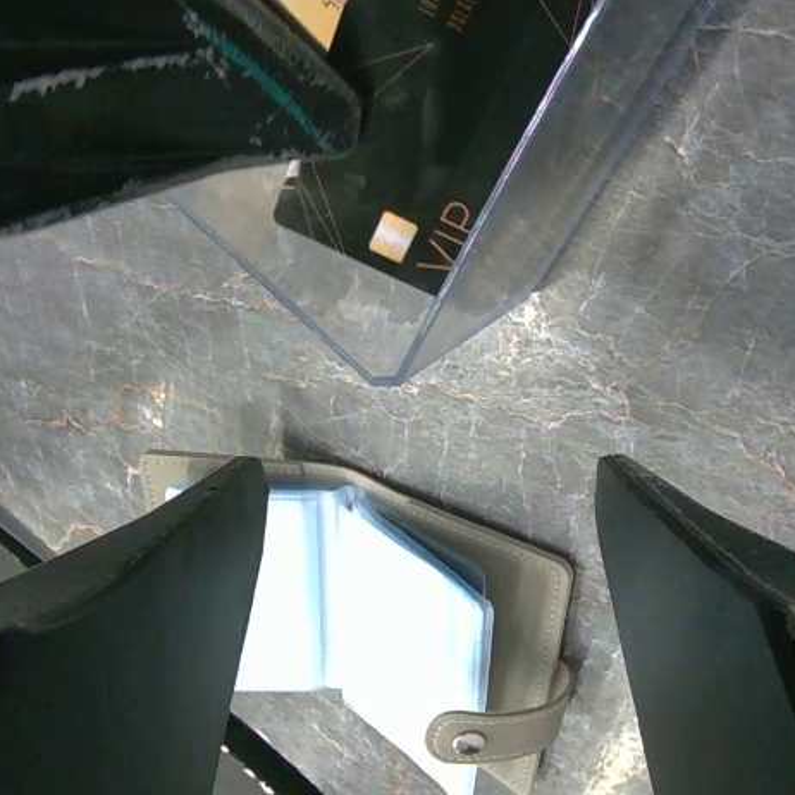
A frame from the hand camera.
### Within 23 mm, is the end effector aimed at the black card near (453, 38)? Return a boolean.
false

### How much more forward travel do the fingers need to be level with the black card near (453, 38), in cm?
7.6 cm

